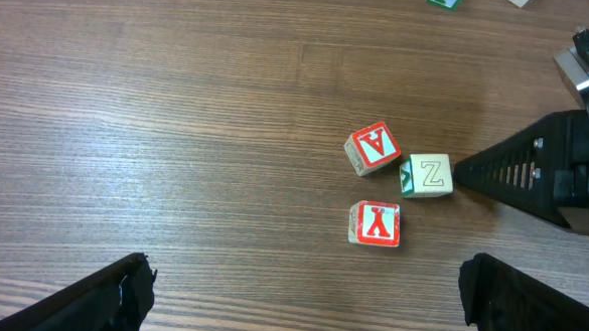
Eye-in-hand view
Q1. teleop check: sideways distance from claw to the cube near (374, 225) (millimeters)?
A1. right 43

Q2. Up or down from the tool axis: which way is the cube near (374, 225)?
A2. down

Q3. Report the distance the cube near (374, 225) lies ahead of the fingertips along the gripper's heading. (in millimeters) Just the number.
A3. 112

